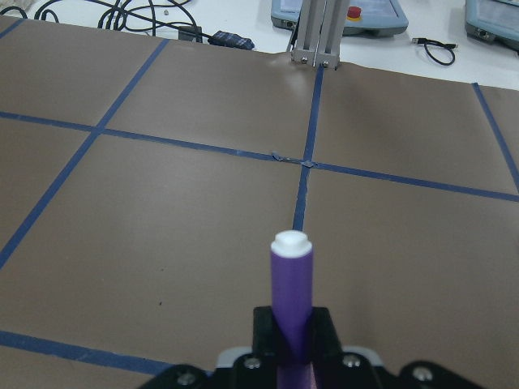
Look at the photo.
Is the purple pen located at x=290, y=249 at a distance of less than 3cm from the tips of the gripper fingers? No.
